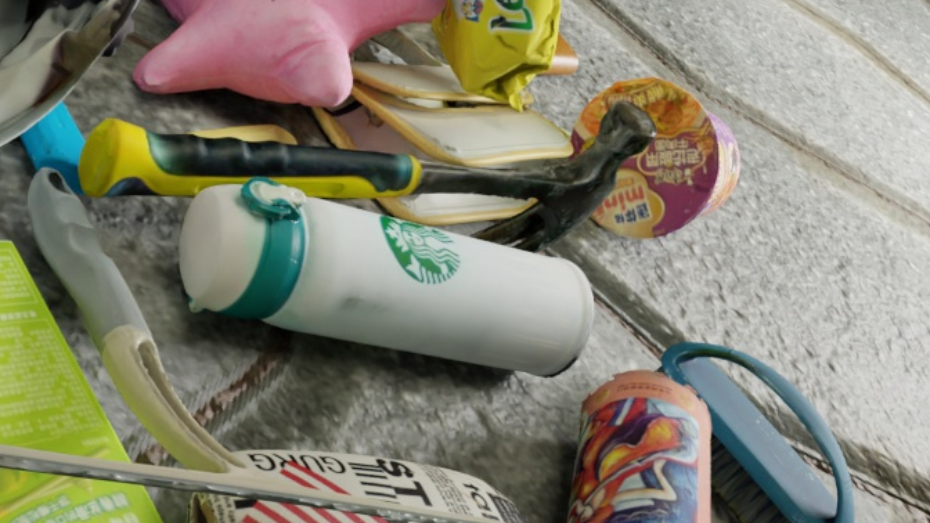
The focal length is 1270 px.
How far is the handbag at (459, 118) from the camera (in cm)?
82.6
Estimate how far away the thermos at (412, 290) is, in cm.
63.7
